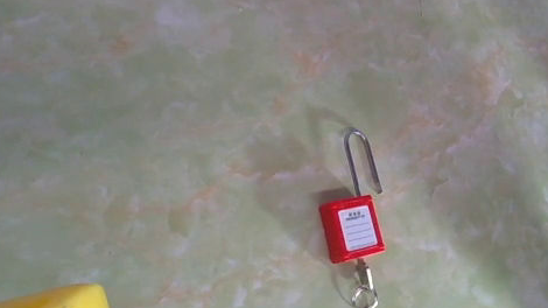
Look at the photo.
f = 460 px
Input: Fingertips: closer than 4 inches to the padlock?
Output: No.
